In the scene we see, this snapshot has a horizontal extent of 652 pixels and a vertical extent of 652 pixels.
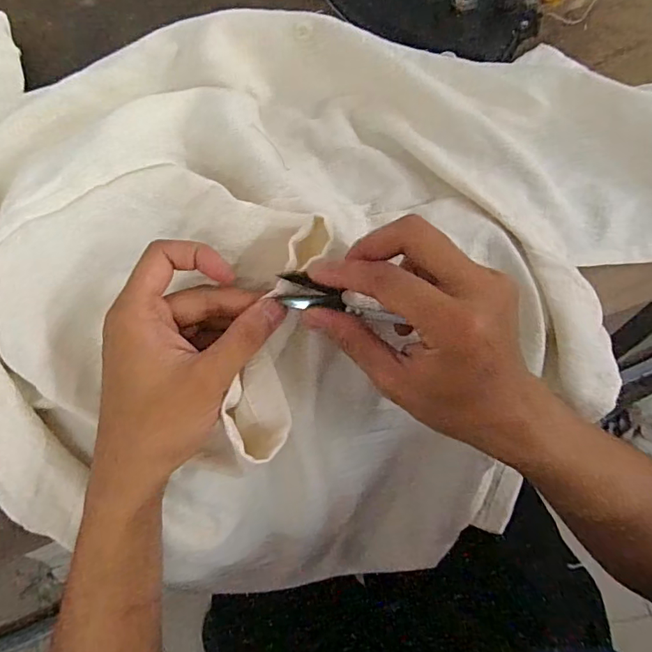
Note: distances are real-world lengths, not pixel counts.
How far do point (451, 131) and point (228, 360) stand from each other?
22.3cm

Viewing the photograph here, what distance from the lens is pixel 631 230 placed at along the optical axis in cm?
34.1

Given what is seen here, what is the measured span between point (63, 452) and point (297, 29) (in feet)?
1.092

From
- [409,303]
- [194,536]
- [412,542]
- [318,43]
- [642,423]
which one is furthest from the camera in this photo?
[642,423]

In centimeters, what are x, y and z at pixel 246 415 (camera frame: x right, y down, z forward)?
(-4.5, 4.9, 27.7)

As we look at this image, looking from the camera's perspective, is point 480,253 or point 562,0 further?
point 562,0

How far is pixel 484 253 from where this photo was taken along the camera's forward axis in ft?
1.056

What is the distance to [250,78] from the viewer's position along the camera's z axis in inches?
14.74

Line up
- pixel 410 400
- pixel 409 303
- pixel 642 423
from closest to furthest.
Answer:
pixel 409 303 < pixel 410 400 < pixel 642 423

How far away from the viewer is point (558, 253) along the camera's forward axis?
32.9 cm

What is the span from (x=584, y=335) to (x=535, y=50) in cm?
22.4

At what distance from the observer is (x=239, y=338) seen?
260 mm

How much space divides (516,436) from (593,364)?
0.133 meters

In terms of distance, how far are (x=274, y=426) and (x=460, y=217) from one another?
17.8 centimetres

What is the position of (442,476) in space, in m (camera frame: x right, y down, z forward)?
(0.102, 0.133, 0.445)

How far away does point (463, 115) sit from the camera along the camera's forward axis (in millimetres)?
344

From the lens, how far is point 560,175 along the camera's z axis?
34.4 centimetres

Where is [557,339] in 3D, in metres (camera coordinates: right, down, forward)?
(0.159, 0.009, 0.347)

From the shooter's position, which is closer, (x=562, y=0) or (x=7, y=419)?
(x=7, y=419)

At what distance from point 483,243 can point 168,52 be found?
0.274 meters

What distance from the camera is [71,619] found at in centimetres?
26.1

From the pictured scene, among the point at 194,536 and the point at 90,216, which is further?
the point at 194,536

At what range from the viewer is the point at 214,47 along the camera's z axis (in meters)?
0.372
